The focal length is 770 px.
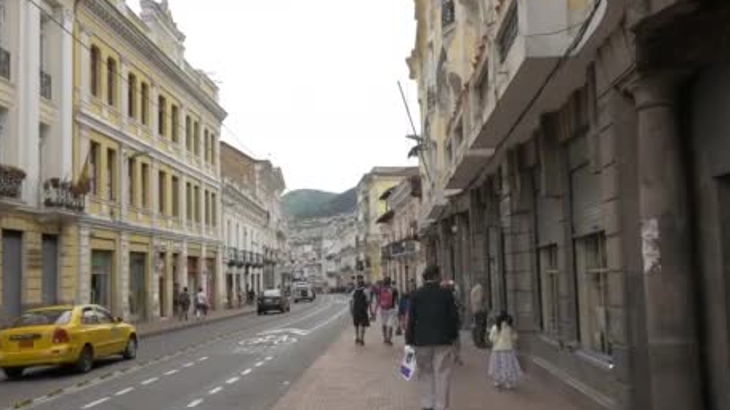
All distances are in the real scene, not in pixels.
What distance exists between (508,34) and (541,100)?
111 centimetres

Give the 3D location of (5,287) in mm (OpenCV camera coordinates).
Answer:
(-11158, 2564, 23822)

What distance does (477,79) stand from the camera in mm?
14943

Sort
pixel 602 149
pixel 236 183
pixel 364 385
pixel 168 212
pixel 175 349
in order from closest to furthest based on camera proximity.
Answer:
1. pixel 602 149
2. pixel 364 385
3. pixel 175 349
4. pixel 168 212
5. pixel 236 183

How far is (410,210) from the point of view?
52.3m

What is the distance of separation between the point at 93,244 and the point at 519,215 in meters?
21.0

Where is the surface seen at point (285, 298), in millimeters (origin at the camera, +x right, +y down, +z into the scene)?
(-5013, 5934, 48486)

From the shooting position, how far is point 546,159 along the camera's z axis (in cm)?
1173

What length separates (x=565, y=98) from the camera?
1075cm

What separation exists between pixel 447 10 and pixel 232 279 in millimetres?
40130

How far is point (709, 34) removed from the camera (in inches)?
240

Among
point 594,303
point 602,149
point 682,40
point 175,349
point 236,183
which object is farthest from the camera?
point 236,183

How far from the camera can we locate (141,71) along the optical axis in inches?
1419

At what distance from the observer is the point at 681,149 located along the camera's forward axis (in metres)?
6.77

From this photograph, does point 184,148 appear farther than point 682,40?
Yes

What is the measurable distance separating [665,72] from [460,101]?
12124 millimetres

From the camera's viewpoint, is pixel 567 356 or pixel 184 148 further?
pixel 184 148

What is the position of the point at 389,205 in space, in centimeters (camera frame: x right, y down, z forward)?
(211, 8, 6528)

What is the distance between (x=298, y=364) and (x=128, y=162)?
20.9 m

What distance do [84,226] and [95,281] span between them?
319cm

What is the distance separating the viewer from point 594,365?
368 inches

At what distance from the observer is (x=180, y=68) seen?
41086 millimetres

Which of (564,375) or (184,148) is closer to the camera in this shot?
(564,375)
